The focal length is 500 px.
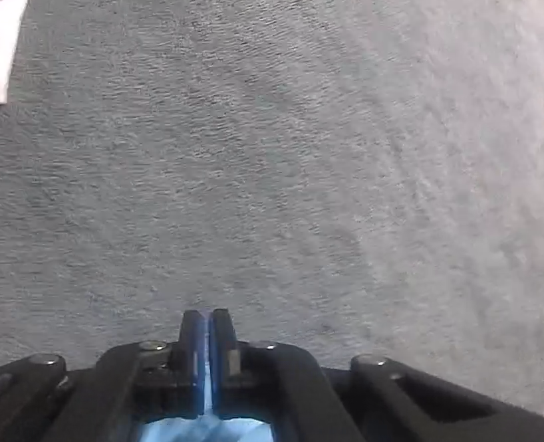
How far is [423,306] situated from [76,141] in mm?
146

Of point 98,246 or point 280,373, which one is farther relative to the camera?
point 98,246

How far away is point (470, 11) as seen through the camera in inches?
8.62

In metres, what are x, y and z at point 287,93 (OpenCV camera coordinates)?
(0.006, -0.046, 0.176)

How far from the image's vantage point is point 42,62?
0.143 meters

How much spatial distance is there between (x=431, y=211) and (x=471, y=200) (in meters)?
0.026

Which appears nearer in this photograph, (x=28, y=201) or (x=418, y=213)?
(x=28, y=201)

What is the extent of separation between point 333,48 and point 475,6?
0.319 ft

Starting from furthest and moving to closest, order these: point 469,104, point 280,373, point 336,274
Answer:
1. point 469,104
2. point 336,274
3. point 280,373

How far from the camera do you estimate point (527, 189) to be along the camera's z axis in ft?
0.739

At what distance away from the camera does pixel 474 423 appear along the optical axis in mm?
66

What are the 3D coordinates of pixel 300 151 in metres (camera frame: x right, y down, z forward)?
(0.010, -0.025, 0.177)

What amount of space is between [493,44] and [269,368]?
210 mm

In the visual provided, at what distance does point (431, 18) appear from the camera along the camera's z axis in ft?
0.680

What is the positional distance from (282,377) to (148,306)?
0.080 m

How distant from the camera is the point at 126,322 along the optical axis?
150 millimetres

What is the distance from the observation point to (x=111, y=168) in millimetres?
151

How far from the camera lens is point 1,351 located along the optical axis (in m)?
0.133

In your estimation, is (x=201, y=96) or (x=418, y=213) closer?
(x=201, y=96)

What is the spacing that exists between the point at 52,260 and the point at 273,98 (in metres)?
0.094

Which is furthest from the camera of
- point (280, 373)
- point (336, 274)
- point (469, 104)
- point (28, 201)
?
point (469, 104)

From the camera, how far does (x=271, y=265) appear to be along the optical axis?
0.558ft

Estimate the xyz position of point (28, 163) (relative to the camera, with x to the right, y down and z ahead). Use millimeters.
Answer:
(-75, -18, 140)
